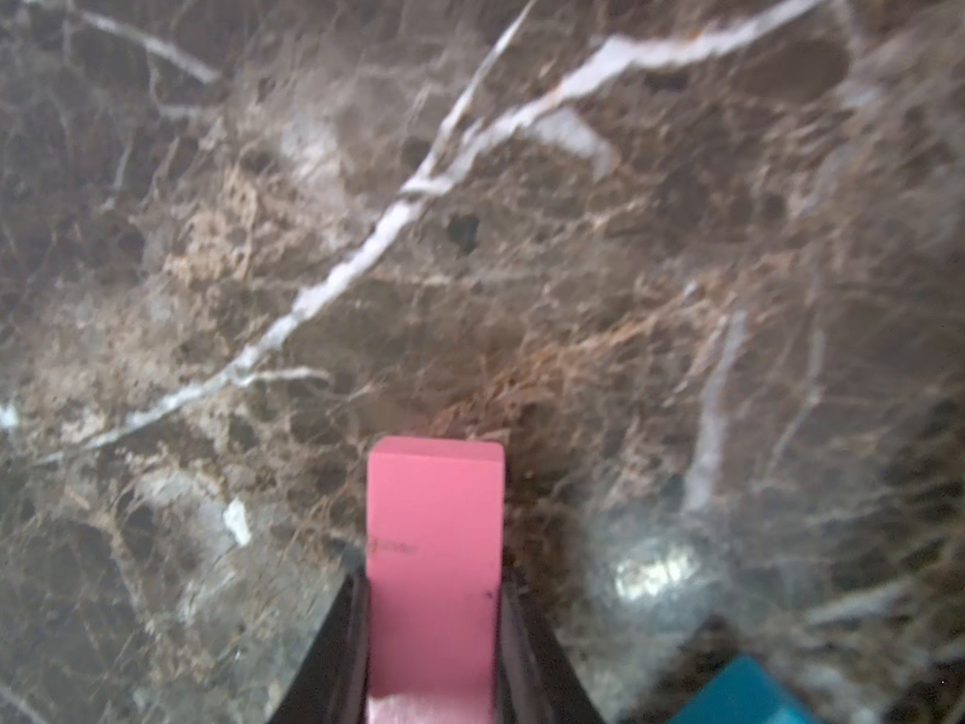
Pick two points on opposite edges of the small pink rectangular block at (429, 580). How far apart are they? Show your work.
Physical size ≈ 2.7 cm
Endpoints: (368, 580), (499, 582)
Size in the image = √((499 - 368)² + (582 - 580)²) = 131 px
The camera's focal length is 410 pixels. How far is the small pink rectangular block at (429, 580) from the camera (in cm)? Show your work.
Distance from the camera = focal length · physical size / size in the image = 410 · 2.7 / 131 = 8.5 cm
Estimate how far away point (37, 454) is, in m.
0.12
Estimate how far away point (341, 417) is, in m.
0.10
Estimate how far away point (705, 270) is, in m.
0.09
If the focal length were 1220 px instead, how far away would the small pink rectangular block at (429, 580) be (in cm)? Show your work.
Distance from the camera = focal length · physical size / size in the image = 1220 · 2.7 / 131 = 25.1 cm
